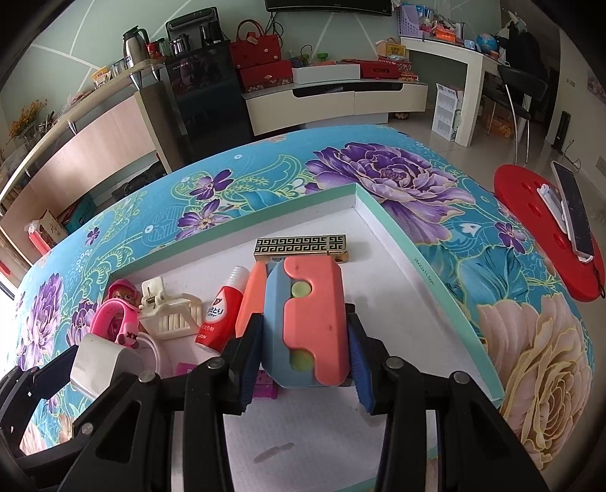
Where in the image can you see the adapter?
(100, 361)

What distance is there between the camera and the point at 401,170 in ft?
0.904

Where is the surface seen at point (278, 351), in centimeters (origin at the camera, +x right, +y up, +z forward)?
(-1.1, -4.2, 10.1)

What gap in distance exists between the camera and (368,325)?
0.535 ft

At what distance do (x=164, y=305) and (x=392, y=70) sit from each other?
5.998 ft

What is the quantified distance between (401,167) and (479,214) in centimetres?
12.3

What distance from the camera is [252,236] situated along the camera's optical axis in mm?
229

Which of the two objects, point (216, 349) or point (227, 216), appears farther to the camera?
point (227, 216)

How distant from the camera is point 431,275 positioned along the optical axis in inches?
6.03

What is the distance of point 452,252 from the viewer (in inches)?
7.39

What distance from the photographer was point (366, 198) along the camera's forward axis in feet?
0.710

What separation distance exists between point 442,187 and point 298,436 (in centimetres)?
30.5

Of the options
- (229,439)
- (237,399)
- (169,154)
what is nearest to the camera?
(237,399)

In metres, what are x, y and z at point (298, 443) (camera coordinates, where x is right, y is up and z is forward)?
(-0.002, -0.120, 0.117)

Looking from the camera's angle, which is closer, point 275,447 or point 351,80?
point 275,447

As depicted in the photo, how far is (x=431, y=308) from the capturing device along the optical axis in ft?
0.520

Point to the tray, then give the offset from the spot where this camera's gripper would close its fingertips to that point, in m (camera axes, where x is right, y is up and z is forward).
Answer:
(386, 219), offset (0.074, 0.073, 0.065)

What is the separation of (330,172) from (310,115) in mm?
1149

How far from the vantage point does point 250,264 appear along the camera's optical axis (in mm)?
211
